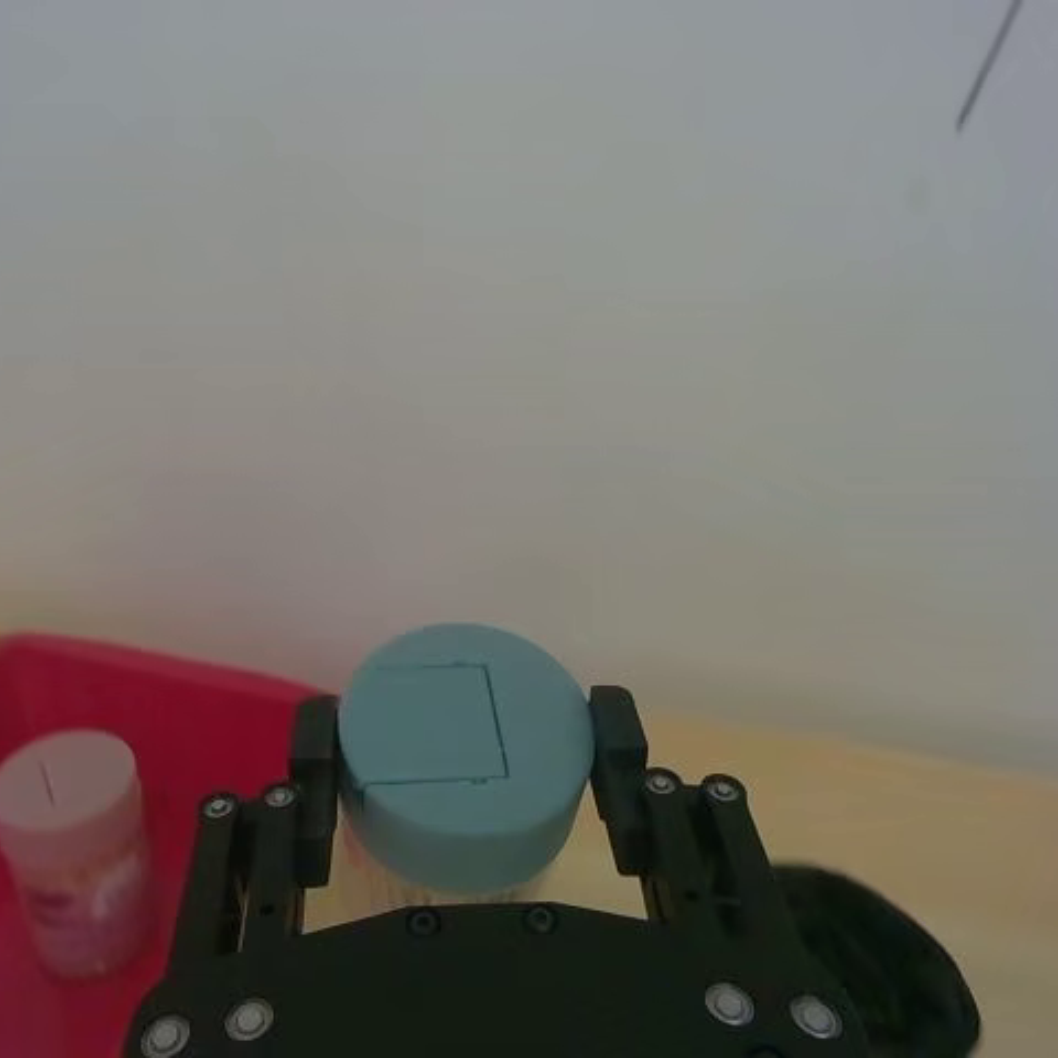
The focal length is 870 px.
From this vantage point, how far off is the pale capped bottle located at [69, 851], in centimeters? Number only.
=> 29.5
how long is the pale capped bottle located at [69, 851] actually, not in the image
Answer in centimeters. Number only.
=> 9.2
